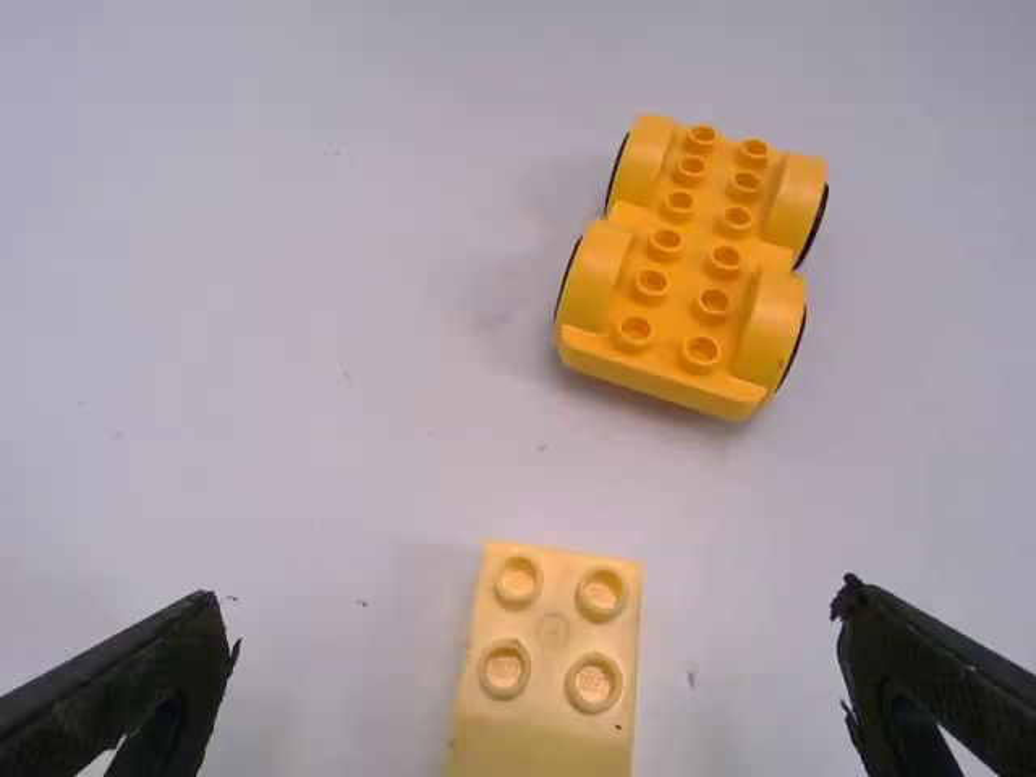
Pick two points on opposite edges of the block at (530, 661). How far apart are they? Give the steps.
True span ~ 3.1 cm
Opposite edges: (466, 658), (639, 667)
Apparent span = sqrt((639 - 466)**2 + (667 - 658)**2) = 173 px
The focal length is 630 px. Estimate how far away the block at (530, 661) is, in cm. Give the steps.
Distance from the camera = focal length * true span / apparent span = 630 * 3.1 / 173 = 11.3 cm
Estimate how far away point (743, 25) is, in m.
0.272
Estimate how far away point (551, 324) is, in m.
0.182
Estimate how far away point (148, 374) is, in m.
0.167
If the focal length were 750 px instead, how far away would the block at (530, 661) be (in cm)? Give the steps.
Distance from the camera = focal length * true span / apparent span = 750 * 3.1 / 173 = 13.4 cm
